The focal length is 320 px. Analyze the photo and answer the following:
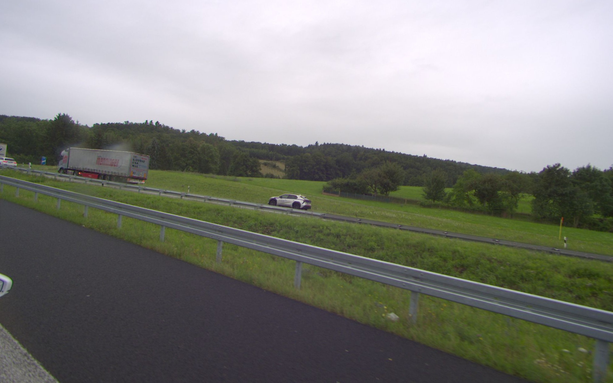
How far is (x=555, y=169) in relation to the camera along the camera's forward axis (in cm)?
5331

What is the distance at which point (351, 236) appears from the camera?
9334 millimetres

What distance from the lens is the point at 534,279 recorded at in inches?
267

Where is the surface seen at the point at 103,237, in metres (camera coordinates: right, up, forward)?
(-4.82, -0.86, 7.42)

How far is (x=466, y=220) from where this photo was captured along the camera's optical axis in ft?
138

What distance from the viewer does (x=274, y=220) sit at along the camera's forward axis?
1077 centimetres

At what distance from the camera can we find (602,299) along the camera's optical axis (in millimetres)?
5977

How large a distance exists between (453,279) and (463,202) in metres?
53.9

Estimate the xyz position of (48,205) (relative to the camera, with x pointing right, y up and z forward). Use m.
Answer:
(-9.13, -0.17, 11.09)

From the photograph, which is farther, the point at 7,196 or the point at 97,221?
the point at 7,196

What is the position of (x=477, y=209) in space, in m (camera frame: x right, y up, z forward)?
(28.38, -1.56, 52.69)

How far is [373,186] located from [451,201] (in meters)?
15.0

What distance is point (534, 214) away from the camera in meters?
59.6

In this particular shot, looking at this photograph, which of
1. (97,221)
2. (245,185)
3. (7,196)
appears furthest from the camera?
(245,185)

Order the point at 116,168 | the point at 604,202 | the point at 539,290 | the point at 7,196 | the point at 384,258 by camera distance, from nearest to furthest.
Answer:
1. the point at 539,290
2. the point at 384,258
3. the point at 7,196
4. the point at 116,168
5. the point at 604,202

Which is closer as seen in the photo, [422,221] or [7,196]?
[7,196]

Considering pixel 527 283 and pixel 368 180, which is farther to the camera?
pixel 368 180

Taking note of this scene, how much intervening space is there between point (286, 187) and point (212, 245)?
48848 mm

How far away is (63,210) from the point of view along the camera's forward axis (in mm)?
10429

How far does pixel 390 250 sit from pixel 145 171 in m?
38.5

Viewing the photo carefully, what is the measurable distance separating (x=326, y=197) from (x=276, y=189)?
312 inches

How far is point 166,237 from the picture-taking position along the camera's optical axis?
8.29m

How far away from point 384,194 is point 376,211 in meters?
20.7
